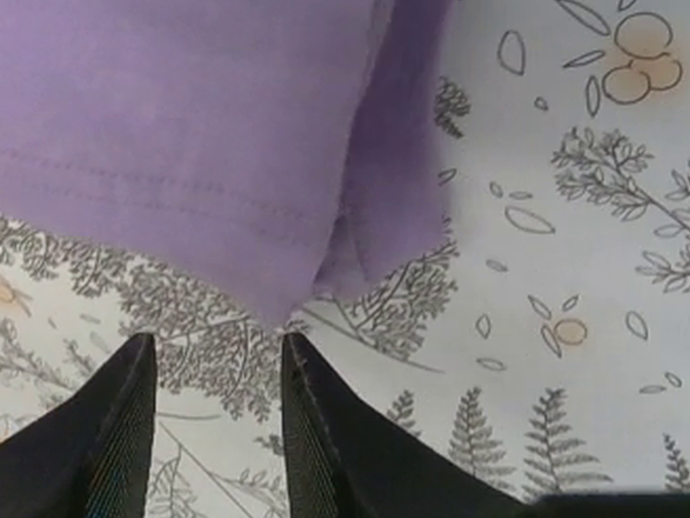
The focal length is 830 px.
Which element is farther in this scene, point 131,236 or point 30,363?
point 30,363

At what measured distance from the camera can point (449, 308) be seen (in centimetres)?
20.5

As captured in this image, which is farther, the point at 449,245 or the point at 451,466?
the point at 449,245

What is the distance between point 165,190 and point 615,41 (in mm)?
92

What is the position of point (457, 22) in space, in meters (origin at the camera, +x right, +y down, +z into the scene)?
(0.021, -0.046, 0.163)

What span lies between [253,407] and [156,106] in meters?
0.110

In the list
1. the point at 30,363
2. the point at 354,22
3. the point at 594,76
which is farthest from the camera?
the point at 30,363

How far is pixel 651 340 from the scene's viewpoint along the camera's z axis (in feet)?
0.652

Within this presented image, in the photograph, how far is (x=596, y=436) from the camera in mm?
220

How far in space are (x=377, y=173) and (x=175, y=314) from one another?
7.9cm

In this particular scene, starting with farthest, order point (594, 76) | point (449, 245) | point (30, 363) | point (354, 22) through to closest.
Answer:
point (30, 363) → point (449, 245) → point (594, 76) → point (354, 22)

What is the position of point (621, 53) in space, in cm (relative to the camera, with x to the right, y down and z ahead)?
(5.1, -3.8, 16.1)

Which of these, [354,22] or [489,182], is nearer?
[354,22]

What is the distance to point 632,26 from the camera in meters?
0.157

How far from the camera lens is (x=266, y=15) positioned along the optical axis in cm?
14.7

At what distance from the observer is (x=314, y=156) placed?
0.167 meters

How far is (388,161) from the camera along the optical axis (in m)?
0.178

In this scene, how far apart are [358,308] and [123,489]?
11.8 centimetres

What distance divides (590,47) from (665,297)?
6.1 cm

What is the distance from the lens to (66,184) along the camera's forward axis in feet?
0.561

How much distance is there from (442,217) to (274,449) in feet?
0.333

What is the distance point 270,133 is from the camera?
165 mm

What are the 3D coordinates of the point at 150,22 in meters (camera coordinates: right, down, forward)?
(-0.036, -0.045, 0.151)
